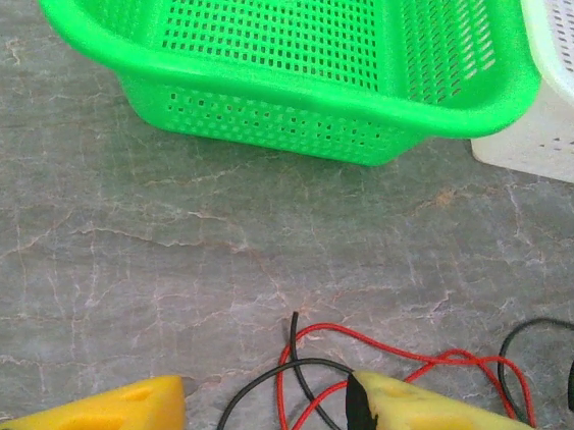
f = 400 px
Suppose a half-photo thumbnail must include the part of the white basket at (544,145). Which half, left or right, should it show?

Right

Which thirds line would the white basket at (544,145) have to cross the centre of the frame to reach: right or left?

Left

